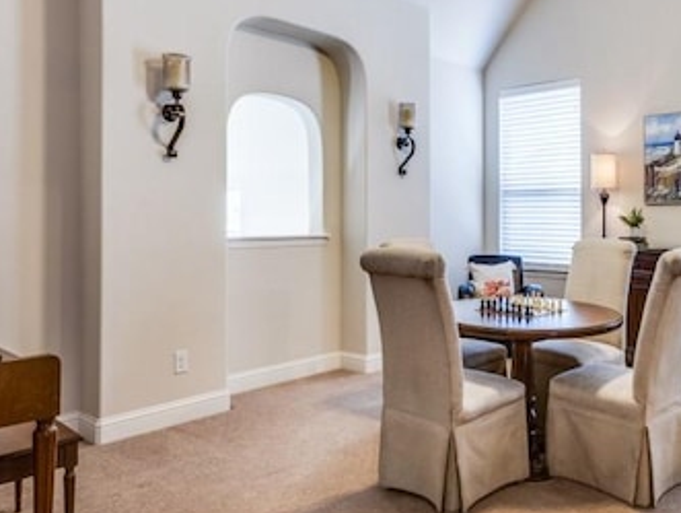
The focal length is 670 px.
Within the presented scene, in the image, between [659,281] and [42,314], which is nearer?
[659,281]

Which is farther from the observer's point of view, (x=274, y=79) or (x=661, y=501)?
(x=274, y=79)

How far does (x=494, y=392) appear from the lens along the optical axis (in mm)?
2879

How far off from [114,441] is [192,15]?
245 cm

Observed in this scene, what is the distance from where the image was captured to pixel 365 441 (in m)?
3.71

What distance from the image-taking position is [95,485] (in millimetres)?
3347

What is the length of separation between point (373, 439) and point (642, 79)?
3.63 meters

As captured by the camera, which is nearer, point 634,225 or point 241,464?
point 241,464

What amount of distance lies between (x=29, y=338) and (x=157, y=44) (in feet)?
5.77

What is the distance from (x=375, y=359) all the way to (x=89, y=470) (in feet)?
7.43

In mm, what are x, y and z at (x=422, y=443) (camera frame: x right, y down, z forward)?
(359, 779, 2848)

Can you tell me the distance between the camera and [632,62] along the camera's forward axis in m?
5.19

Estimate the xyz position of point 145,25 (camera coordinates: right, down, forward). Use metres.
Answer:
(-1.07, -1.30, 3.95)

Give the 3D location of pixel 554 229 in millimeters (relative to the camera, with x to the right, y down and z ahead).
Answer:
(1973, -244, 5932)

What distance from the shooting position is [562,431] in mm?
2971

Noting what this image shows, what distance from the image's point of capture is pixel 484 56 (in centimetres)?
623

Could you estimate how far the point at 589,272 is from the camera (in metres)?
3.85

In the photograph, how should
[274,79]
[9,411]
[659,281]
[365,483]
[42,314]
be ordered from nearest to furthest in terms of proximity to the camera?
[9,411]
[659,281]
[365,483]
[42,314]
[274,79]

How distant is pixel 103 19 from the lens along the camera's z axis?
150 inches

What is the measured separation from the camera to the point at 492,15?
5.82 meters

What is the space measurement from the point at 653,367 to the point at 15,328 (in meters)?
3.26

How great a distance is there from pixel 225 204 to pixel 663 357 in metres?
2.74

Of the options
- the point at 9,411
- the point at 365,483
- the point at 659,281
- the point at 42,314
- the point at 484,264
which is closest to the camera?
the point at 9,411
